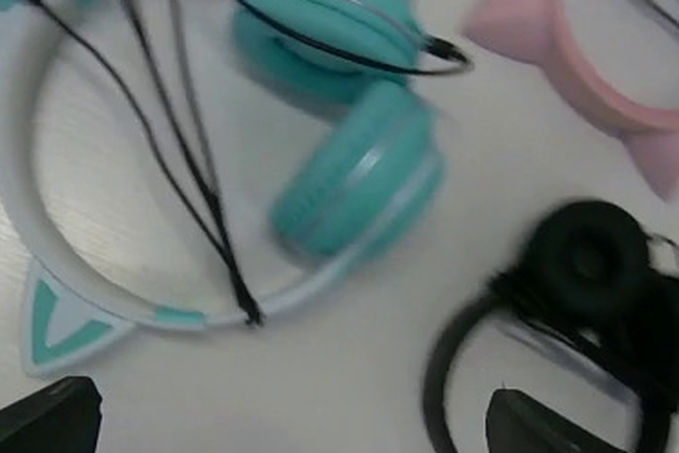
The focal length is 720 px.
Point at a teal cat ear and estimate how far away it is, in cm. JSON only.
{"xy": [68, 329], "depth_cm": 31.0}
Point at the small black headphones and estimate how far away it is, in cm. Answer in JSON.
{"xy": [583, 285], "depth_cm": 36.8}
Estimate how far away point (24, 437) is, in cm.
11.7
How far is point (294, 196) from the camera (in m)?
0.31
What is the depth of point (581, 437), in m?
0.11
